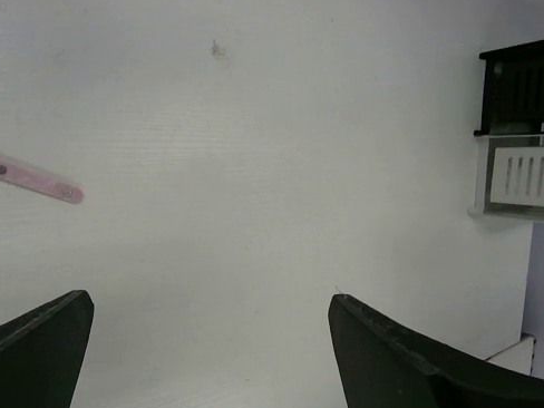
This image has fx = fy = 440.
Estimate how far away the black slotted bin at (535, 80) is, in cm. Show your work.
Physical size: about 10.9 cm
Opposite edges: (530, 43), (533, 133)
Size in the image = sqrt((533 - 530)^2 + (133 - 43)^2) = 90 px
Distance = focal length * physical size / size in the image = 440 * 10.9 / 90 = 53.3 cm
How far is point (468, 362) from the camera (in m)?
0.09
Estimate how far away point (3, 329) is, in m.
0.11
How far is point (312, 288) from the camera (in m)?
0.48
